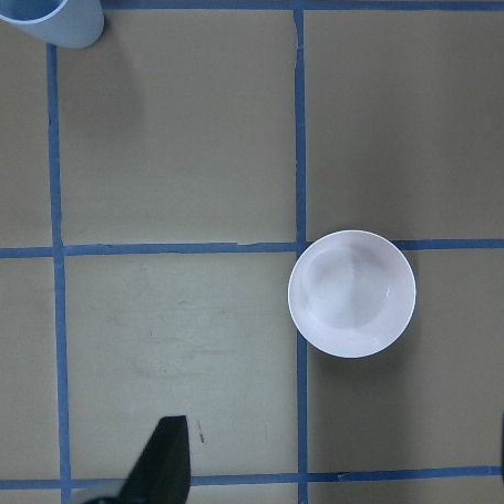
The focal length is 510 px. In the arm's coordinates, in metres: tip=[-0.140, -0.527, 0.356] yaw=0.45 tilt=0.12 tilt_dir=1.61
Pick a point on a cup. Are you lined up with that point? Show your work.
Cup: pixel (63, 17)
Where the gripper would land: (301, 297)
Gap right in the picture ≈ -0.188 m
Gap up in the picture ≈ 0.240 m
Picture right, in the arm's axes = (cos(yaw), sin(yaw)) = (cos(0.45), sin(0.45)) = (0.900, 0.435)
Picture up, in the arm's axes = (-sin(yaw), cos(yaw)) = (-0.435, 0.900)
Move = gap right × picture right + gap up × picture up = -0.188 × (0.900, 0.435) + 0.240 × (-0.435, 0.900) = (-0.274, 0.134) m
New position = tip + move = (-0.140, -0.527) + (-0.274, 0.134) = (-0.414, -0.393) m
Length of the move = √((-0.274)² + 0.134²) = 0.305 m
Lined up (within 0.02 m)? 0.305 ≥ 0.02, so no
